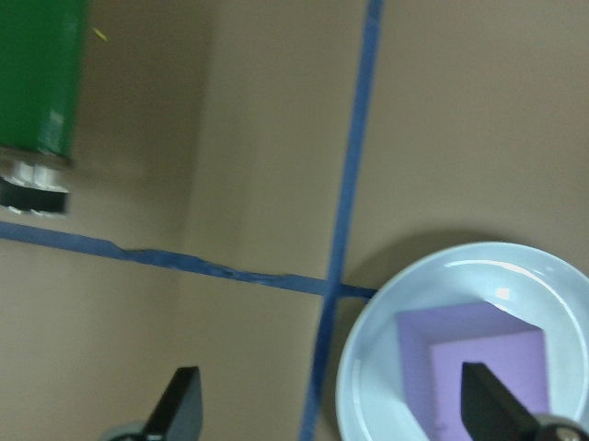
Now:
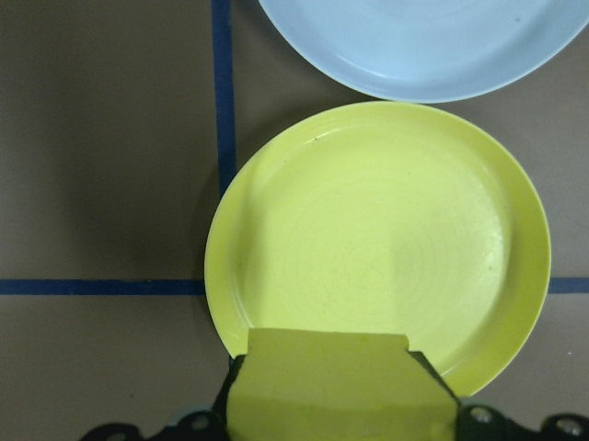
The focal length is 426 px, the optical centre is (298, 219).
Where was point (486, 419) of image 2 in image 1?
on the gripper
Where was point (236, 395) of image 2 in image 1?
on the gripper
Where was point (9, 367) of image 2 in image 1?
out of view
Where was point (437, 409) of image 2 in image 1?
on the gripper
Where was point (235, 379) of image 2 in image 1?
on the gripper
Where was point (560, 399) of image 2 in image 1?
out of view
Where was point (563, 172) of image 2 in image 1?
out of view
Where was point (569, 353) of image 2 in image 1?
out of view
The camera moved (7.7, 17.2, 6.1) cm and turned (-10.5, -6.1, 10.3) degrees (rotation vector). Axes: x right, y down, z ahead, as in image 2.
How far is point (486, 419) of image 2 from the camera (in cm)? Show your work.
In image 1: it moves with the camera, so can't triangulate
Depth: about 10.7 cm
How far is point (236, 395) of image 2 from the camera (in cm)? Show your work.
In image 1: it moves with the camera, so can't triangulate
Depth: about 12.3 cm
